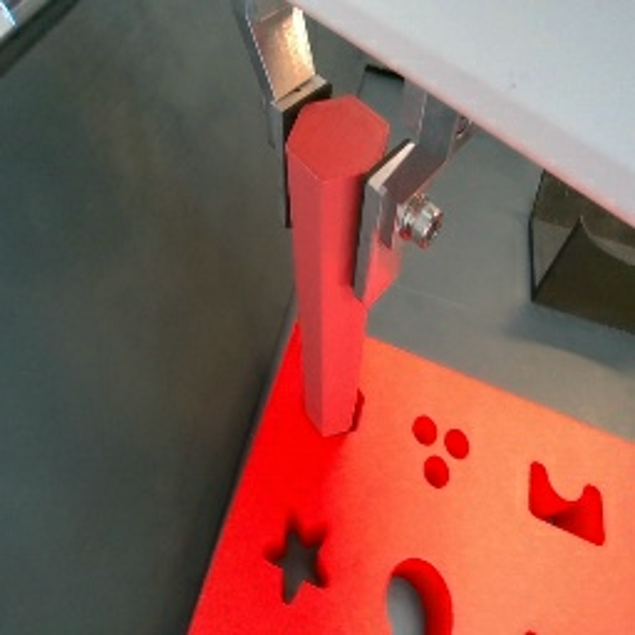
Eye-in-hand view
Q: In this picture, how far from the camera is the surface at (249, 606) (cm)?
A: 19.9 cm
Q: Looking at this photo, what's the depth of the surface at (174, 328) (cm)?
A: 25.1 cm
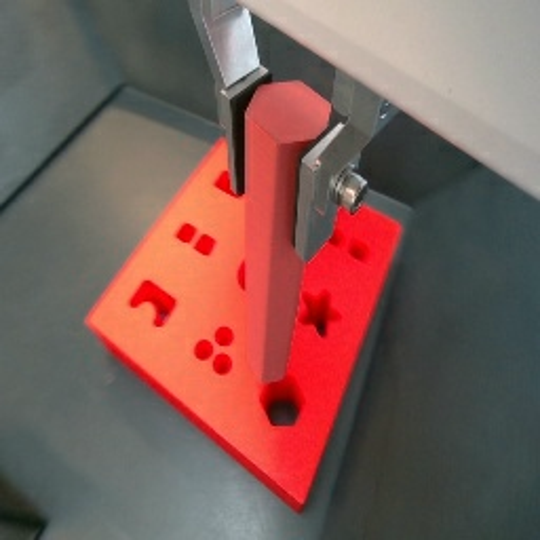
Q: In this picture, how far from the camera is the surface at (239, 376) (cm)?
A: 27.9 cm
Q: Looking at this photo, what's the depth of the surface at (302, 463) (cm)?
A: 24.8 cm
